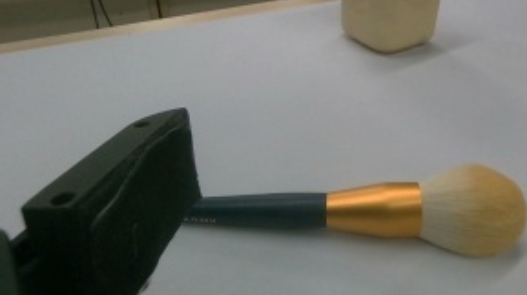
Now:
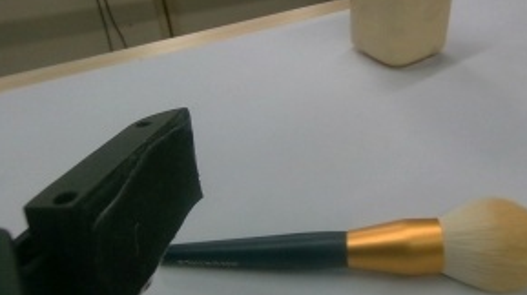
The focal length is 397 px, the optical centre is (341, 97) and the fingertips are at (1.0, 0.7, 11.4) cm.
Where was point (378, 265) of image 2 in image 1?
[356, 226]
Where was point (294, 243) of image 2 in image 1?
[274, 202]
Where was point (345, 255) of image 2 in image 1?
[324, 215]
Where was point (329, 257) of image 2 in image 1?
[307, 217]
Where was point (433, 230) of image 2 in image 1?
[412, 192]
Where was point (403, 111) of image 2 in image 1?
[391, 93]
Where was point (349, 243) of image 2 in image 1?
[328, 203]
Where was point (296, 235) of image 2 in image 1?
[276, 195]
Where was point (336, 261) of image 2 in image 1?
[315, 221]
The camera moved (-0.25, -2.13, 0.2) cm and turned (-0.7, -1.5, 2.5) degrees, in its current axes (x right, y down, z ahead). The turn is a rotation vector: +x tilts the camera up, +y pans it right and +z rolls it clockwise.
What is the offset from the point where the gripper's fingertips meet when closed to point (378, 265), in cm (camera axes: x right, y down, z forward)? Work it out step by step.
Same point in image 1: (356, 226)
Lens distortion: small
With the camera's turn undone = (356, 226) rotated by (0.7, 1.5, -2.5) degrees = (372, 220)
Parallax in y = 220 − 265 = -45 px
Pixels from centre = 220 − 97 = 123 px
Depth = (focal length × move down − pixels from centre × move ahead) / parallax = (397 × (-2.13) − 123 × 0.2) / (-45) = (-845.61 − 24.6) / (-45) = -870.21 / (-45) = 19.3 cm
Right of the camera = (x − centre x) × depth / focal length = (378 − 341) × 19.3 / 397 = 1.8 cm
Down from the camera = (y − centre y) × depth / focal length = (265 − 97) × 19.3 / 397 = 8.2 cm
From the fingertips = (right, down, depth) − fingertips = (1.8, 8.2, 19.3) − (1.0, 0.7, 11.4) = (0.8, 7.5, 7.9) cm
Between the fingers? no
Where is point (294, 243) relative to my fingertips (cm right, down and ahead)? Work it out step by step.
Same point in image 1: (274, 202)
Lens distortion: small
With the camera's turn undone = (274, 202) rotated by (0.7, 1.5, -2.5) degrees = (289, 199)
Parallax in y = 199 − 243 = -44 px
Pixels from centre = 199 − 97 = 102 px
Depth = (focal length × move down − pixels from centre × move ahead) / parallax = (397 × (-2.13) − 102 × 0.2) / (-44) = (-845.61 − 20.4) / (-44) = -866.01 / (-44) = 19.7 cm
Right of the camera = (x − centre x) × depth / focal length = (294 − 341) × 19.7 / 397 = -2.3 cm
Down from the camera = (y − centre y) × depth / focal length = (243 − 97) × 19.7 / 397 = 7.2 cm
From the fingertips = (right, down, depth) − fingertips = (-2.3, 7.2, 19.7) − (1.0, 0.7, 11.4) = (-3.3, 6.5, 8.3) cm
Between the fingers? no
